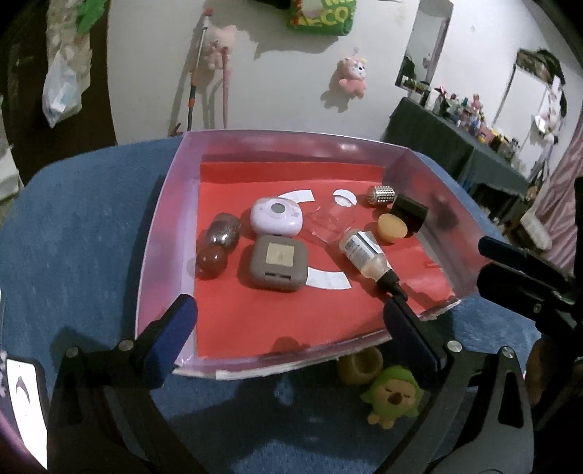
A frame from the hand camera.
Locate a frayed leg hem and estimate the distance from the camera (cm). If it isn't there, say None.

None

From the camera's point of view, is point (167, 408) more than 6 centimeters away? Yes or no?

Yes.

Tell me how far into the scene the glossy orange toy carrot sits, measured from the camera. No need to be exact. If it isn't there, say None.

None

Work out whether point (315, 291) or point (280, 404) is the more distant one.

Point (315, 291).

How far away does the grey square case sit from the point where this was shot? No need to be exact. If it isn't there, say None.

18 centimeters.

Please compute the straight-line distance between point (220, 59) and the black cylinder @ (410, 212). No need to be exact. If it isn't there, say None.

110 centimeters.

